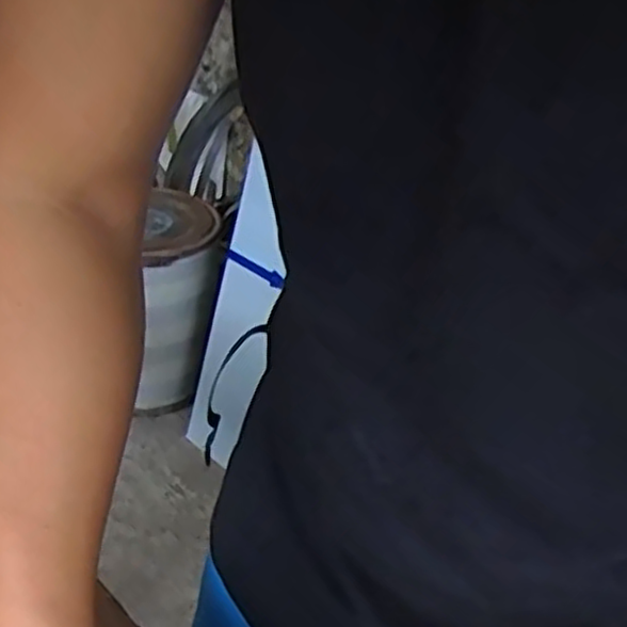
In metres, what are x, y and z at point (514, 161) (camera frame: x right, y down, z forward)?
(0.051, -0.038, 0.220)

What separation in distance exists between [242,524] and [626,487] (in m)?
0.35

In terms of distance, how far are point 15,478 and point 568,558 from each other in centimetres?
23.2

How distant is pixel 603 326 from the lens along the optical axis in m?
0.24

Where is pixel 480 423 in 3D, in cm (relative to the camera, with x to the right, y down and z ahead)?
(5.8, 4.1, 27.9)

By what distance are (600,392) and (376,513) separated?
0.15 meters

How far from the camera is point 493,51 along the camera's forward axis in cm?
21.4

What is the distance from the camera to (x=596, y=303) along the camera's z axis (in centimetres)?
23.7

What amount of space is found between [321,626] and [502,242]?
321 mm

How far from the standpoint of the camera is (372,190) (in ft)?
0.86

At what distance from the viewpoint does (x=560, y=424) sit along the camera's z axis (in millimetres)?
262

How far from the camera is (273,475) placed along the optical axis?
0.51 meters

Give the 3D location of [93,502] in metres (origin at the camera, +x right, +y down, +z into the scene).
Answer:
(-0.103, 0.089, 0.339)

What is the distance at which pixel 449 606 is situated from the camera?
1.265ft

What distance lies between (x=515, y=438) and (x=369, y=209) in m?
0.09

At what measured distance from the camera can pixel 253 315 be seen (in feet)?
5.41

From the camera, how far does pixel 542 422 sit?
0.27 meters

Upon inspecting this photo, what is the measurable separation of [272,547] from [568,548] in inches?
10.44
